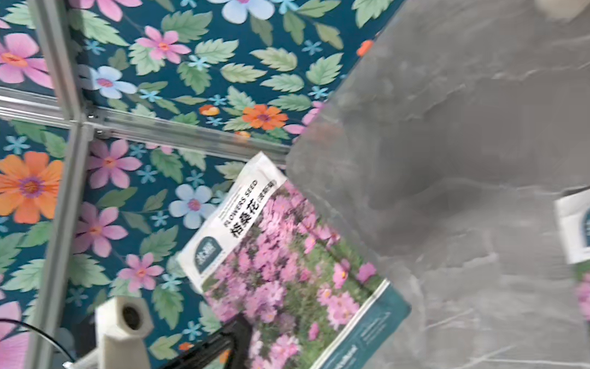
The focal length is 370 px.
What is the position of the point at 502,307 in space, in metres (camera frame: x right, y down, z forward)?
(0.162, 0.089, 0.268)

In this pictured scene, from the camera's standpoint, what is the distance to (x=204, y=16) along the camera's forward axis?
20.66 inches

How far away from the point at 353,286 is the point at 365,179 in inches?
11.16

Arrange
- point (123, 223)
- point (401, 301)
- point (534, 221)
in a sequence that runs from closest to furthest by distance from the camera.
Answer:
point (401, 301) < point (534, 221) < point (123, 223)

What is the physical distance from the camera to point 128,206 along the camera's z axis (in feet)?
2.33

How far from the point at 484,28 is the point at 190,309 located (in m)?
0.62

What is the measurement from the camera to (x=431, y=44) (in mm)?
398

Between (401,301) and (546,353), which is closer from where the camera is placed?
(401,301)

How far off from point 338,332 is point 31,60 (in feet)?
2.06

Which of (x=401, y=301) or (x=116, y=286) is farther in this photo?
(x=116, y=286)

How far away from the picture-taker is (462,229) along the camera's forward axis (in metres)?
0.32

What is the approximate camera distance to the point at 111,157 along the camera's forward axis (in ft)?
2.38

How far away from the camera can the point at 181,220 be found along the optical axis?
73.5 centimetres

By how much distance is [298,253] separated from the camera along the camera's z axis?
24.6 cm

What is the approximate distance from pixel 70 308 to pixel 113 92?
351 mm

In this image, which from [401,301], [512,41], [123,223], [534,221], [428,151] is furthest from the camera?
[123,223]

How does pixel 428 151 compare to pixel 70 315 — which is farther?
pixel 70 315

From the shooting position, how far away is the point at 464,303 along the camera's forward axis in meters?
0.30

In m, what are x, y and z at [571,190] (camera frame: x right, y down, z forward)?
(0.187, 0.004, 0.236)

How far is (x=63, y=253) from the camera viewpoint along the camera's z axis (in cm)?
62.8

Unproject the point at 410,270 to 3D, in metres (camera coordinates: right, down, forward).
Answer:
(0.123, 0.085, 0.374)

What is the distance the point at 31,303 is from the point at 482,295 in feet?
2.21

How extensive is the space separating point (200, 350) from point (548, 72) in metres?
0.31
